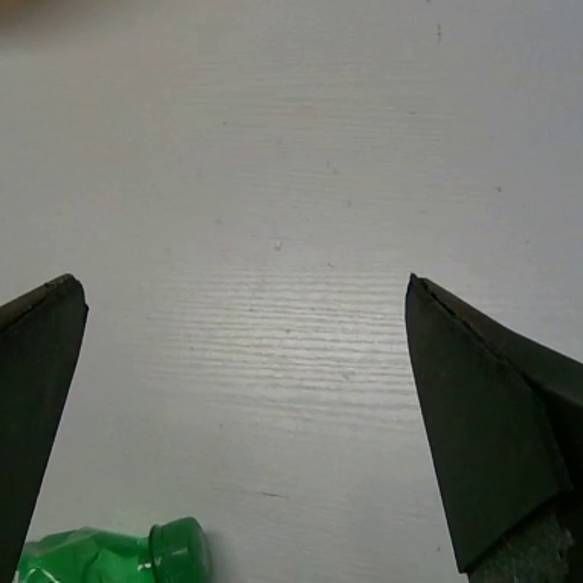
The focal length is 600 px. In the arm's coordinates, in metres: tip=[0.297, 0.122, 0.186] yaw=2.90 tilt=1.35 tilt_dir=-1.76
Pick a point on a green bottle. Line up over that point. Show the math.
Green bottle: at (83, 556)
Going straight down, the gripper lands at: (325, 406)
Error right in the image ~ -0.101 m
Error up in the image ~ -0.067 m
Image right, in the arm's axes = (cos(yaw), sin(yaw)) = (cos(2.90), sin(2.90)) = (-0.971, 0.239)
Image up, in the arm's axes = (-sin(yaw), cos(yaw)) = (-0.239, -0.971)
Move = error right * image right + error up * image up = -0.101 * (-0.971, 0.239) + (-0.067) * (-0.239, -0.971) = (0.114, 0.041) m
New position = tip + move = (0.297, 0.122) + (0.114, 0.041) = (0.411, 0.163) m
Distance to move = sqrt(0.114**2 + 0.041**2) = 0.121 m
Lined up before the move (within 0.02 m)? 0.121 >= 0.02, so no
